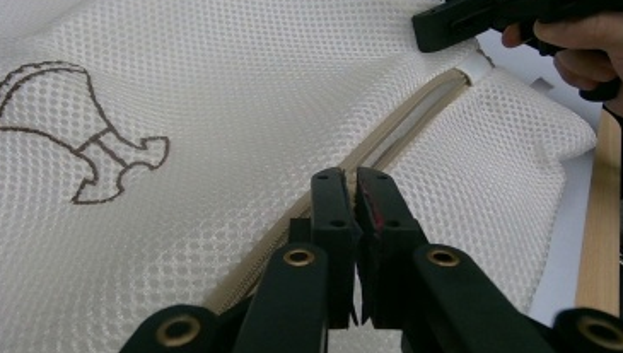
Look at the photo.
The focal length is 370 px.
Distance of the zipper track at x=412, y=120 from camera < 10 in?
Yes
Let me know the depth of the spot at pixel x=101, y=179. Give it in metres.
It's roughly 0.168 m from the lens.
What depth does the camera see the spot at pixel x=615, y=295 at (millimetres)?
Estimated at 230 mm.
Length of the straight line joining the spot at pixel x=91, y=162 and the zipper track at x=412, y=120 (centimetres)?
15.2 cm
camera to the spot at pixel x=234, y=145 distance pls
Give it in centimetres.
It's 18.5 cm away.
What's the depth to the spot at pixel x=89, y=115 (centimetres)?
About 17.7 cm.
